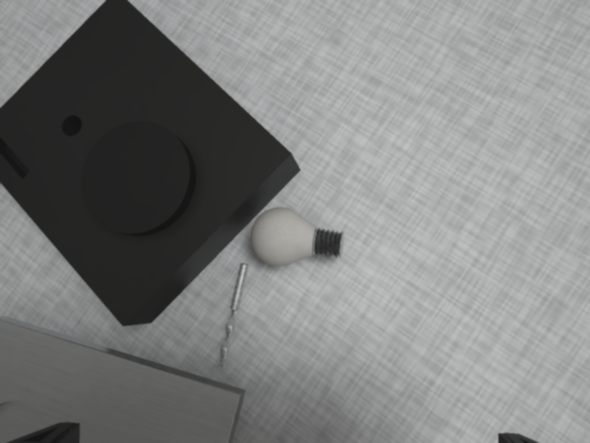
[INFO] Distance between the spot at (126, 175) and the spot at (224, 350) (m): 0.10
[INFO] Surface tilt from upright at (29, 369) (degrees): 90
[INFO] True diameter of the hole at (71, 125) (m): 0.01
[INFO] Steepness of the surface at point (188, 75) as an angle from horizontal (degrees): 0
